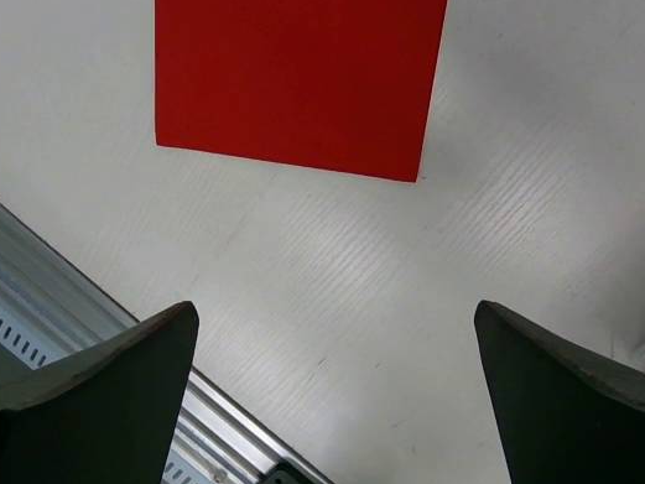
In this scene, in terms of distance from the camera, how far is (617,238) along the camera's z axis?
1.035 ft

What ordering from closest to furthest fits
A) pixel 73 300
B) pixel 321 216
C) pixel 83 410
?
pixel 83 410 < pixel 321 216 < pixel 73 300

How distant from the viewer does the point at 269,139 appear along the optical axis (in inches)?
14.02

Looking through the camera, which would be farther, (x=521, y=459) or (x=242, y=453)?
(x=242, y=453)

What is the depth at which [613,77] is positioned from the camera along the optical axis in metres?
0.292

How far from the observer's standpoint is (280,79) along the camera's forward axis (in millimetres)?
343

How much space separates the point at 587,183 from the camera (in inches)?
12.26

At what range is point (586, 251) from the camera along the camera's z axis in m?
0.323

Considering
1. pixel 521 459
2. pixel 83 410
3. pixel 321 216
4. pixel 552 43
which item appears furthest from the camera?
pixel 321 216

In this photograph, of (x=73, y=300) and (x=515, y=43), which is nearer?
(x=515, y=43)

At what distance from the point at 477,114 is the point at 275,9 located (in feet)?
0.514

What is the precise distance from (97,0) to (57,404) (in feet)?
1.224

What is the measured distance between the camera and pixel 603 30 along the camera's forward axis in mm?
287

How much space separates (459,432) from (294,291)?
18.2 cm

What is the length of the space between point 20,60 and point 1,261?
183mm

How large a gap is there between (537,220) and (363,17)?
0.602 feet

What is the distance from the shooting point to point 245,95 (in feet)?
1.154

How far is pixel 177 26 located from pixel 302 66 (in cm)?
9.8

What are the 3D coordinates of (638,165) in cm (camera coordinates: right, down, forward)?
(20.7, -5.0, 30.1)

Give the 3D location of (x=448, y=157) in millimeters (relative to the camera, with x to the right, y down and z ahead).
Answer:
(88, -59, 329)

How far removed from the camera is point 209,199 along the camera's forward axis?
381 millimetres

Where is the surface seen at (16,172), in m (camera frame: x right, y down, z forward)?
(-0.266, -0.060, 0.418)

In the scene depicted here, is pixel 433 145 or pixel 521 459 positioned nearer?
pixel 521 459
